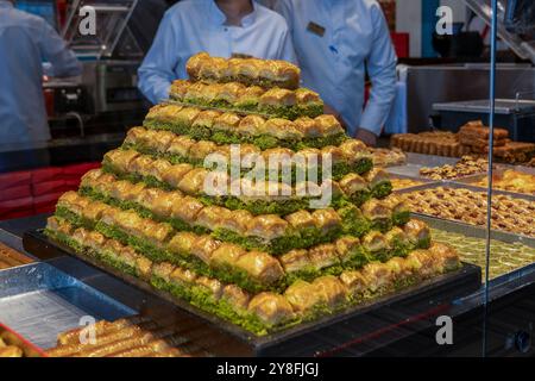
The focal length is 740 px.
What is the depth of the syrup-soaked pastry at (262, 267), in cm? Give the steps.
Edge pixels: (240, 256), (280, 279)
Physical size ~ 11.6 cm
Apparent size = sqrt((280 - 240)**2 + (279 - 256)**2) = 46 px
Depth = focal length * physical size / apparent size = 740 * 11.6 / 46 = 186.6 cm
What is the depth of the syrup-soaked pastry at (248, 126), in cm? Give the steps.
Edge pixels: (236, 128), (264, 128)
Physical size ~ 8.5 cm
Apparent size = 264 - 236 = 28 px
Depth = focal length * physical size / apparent size = 740 * 8.5 / 28 = 224.6 cm
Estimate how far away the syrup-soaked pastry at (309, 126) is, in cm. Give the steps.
Edge pixels: (293, 121), (321, 136)
Physical size ~ 9.5 cm
Apparent size = sqrt((321 - 293)**2 + (136 - 121)**2) = 32 px
Depth = focal length * physical size / apparent size = 740 * 9.5 / 32 = 219.7 cm
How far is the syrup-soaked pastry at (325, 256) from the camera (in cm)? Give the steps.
Edge pixels: (310, 260), (336, 251)
Physical size ~ 7.6 cm
Apparent size = sqrt((336 - 310)**2 + (260 - 251)**2) = 28 px
Depth = focal length * physical size / apparent size = 740 * 7.6 / 28 = 200.9 cm
